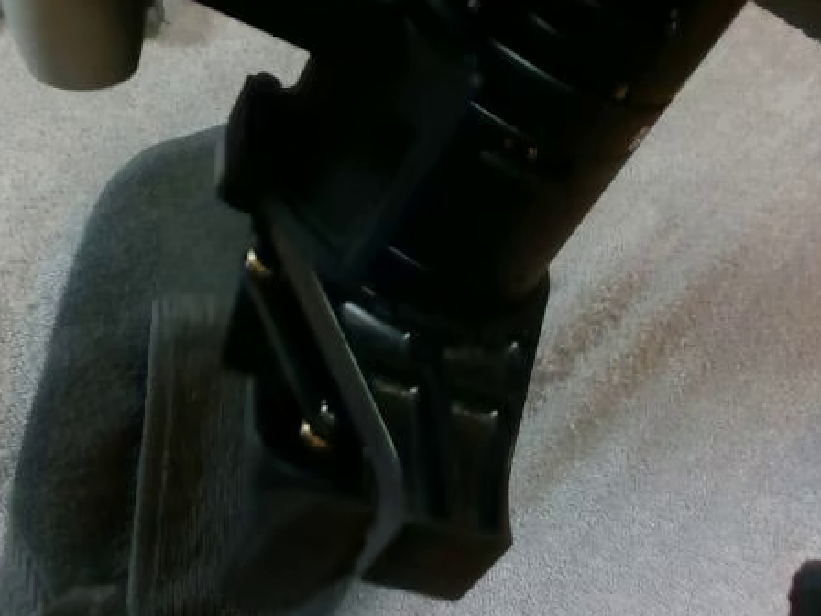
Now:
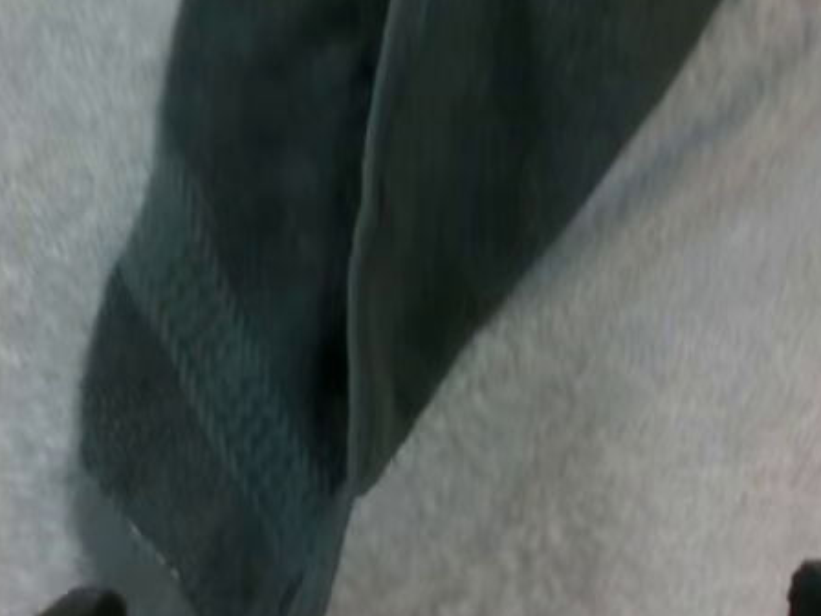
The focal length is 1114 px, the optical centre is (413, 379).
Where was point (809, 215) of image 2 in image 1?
[559, 549]
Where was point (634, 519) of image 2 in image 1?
out of view
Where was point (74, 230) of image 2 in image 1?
out of view
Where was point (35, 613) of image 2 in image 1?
out of view
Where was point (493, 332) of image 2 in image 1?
out of view
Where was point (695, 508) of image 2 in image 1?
out of view
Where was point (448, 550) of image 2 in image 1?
out of view
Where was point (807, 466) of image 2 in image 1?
out of view
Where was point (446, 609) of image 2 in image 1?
out of view
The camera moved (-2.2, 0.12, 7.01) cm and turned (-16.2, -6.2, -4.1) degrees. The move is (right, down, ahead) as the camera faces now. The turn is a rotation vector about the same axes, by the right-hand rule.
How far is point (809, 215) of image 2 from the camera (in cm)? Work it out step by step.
Same point in image 1: (559, 549)
Lens distortion: small
With the camera's turn undone = (559, 549) rotated by (16.2, 6.2, 4.1) degrees = (682, 247)
Shift in x = 682 - 809 = -127 px
Pixels from centre = 682 - 413 = 269 px
Depth = (focal length * move right - pixels from centre * move ahead) / shift = (1114 * (-2.2) - 269 * 7.01) / (-127) = (-2450.8 - 1885.69) / (-127) = -4336.49 / (-127) = 34.1 cm
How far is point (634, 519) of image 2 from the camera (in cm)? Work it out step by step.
Same point in image 1: out of view, so can't triangulate
Estimated depth: about 31.2 cm
